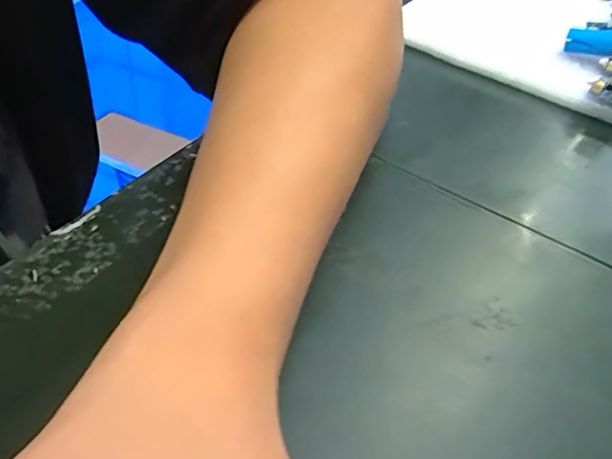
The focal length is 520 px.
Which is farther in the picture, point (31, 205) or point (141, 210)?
point (31, 205)

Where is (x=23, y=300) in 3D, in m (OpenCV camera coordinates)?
(-0.095, 0.024, 0.178)

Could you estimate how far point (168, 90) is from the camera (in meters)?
1.314

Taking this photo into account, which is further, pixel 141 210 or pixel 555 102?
pixel 555 102

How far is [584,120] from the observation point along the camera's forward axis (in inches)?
11.38

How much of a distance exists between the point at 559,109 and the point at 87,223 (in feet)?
0.830

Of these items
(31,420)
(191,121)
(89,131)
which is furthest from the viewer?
(191,121)

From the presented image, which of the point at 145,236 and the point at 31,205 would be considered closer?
the point at 145,236

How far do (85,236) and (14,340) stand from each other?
0.157 ft

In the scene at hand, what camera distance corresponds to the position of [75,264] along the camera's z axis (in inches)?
7.51

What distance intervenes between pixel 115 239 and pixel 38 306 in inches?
1.45

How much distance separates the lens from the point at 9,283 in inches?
7.19

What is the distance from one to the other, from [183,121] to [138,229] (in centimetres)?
118.8

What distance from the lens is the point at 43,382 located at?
0.524 feet

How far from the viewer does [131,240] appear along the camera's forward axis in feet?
0.661

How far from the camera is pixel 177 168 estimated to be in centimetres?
23.2

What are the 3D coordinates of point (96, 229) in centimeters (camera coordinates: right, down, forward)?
(-8.1, 0.0, 20.4)

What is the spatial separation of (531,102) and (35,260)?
0.266m

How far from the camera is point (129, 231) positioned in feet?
0.668

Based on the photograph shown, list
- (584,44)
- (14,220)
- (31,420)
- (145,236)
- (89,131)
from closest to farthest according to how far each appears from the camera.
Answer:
(31,420)
(145,236)
(14,220)
(89,131)
(584,44)

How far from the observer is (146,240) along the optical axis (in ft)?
0.662

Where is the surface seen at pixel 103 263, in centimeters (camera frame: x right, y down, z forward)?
(-7.4, 1.2, 19.3)
